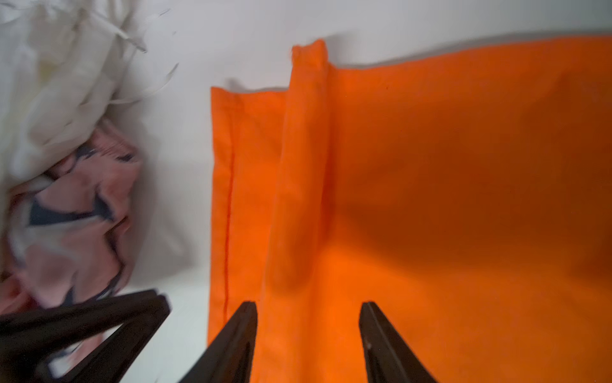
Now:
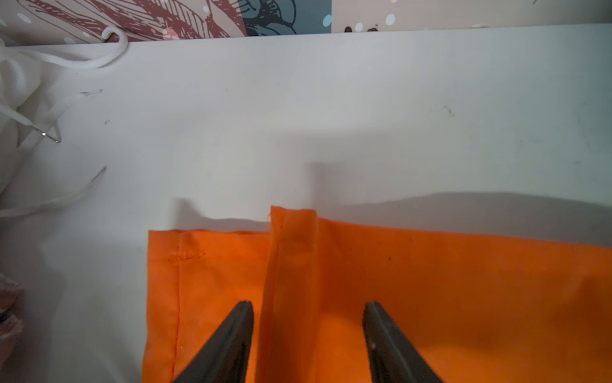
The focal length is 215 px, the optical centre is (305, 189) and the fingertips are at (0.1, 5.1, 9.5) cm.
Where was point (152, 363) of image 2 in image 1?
[218, 176]
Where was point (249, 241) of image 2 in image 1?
[281, 97]
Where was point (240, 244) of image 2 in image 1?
[274, 99]
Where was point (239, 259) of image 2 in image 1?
[274, 111]
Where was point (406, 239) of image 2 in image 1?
[402, 71]
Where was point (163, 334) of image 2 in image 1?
[224, 159]
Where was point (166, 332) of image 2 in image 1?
[225, 158]
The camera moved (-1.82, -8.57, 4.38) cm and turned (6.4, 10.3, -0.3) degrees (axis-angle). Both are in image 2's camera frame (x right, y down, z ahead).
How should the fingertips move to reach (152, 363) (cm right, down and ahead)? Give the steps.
Same point in image 1: (218, 176)
Lens distortion: small
With the camera's turn undone = (218, 176) rotated by (-6.4, -10.3, 0.3) degrees = (169, 199)
Disparity in y = 199 − 363 = -164 px
Pixels from centre = 199 − 189 = 10 px
Depth = (focal length × move down − pixels from centre × move ahead) / disparity = (215 × (-8.57) − 10 × 4.38) / (-164) = (-1842.55 − 43.8) / (-164) = -1886.35 / (-164) = 11.5 cm
Right of the camera ≈ -8.2 cm
Down from the camera ≈ 8.7 cm
From the fingertips = (right, down, depth) − fingertips = (-8.2, 8.7, 11.5) − (0.1, 5.1, 9.5) = (-8.3, 3.6, 2.0) cm
Between the fingers? no
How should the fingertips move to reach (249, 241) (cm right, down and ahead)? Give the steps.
Same point in image 1: (281, 97)
Lens distortion: small, but non-square pixels can throw off triangulation
Depth ≈ 13.7 cm
Right of the camera ≈ -3.6 cm
Down from the camera ≈ 3.1 cm
From the fingertips = (right, down, depth) − fingertips = (-3.6, 3.1, 13.7) − (0.1, 5.1, 9.5) = (-3.7, -2.0, 4.2) cm
Between the fingers? no
